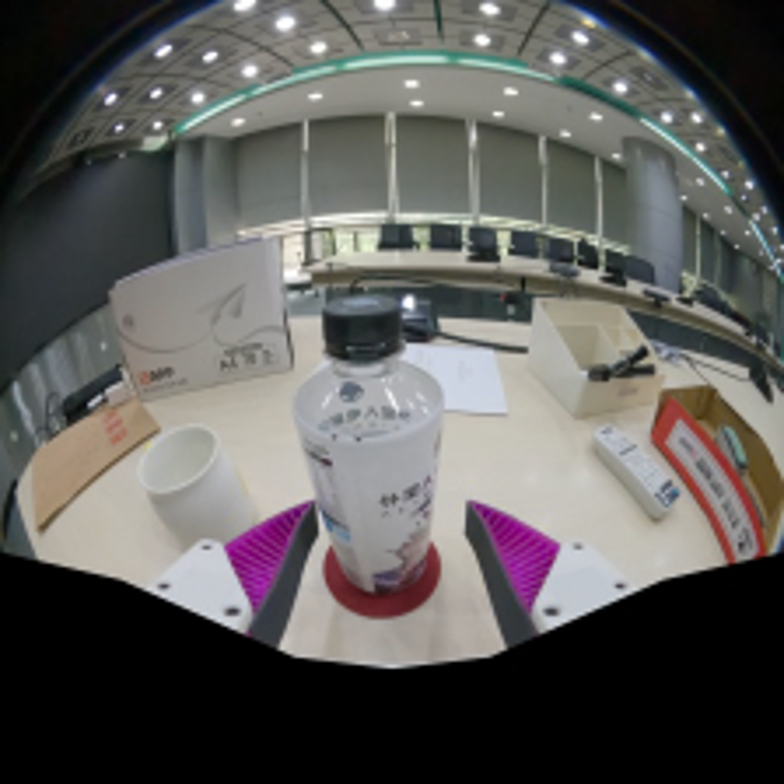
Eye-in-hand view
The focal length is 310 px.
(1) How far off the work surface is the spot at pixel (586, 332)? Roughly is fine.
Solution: 8 centimetres.
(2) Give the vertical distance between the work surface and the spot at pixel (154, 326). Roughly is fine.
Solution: 13 centimetres.
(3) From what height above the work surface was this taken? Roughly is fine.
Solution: 22 centimetres.
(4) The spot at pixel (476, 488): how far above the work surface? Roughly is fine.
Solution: 0 centimetres.
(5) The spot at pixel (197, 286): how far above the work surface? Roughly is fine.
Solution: 18 centimetres.
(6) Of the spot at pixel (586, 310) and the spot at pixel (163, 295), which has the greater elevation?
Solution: The spot at pixel (163, 295).
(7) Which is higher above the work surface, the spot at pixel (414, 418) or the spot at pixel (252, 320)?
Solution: The spot at pixel (414, 418).
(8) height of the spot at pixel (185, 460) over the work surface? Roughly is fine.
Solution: 6 centimetres.
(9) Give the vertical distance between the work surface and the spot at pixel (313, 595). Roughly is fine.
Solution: 0 centimetres.
